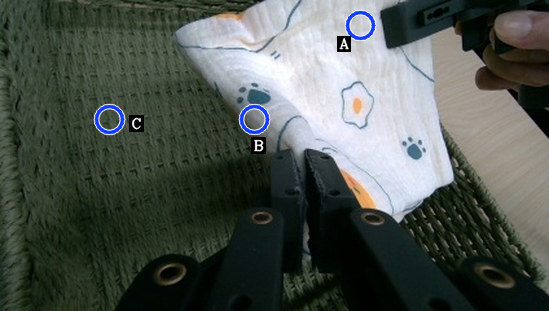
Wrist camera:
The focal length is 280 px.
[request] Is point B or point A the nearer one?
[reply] point B
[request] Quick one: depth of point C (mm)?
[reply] 244mm
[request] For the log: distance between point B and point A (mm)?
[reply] 109mm
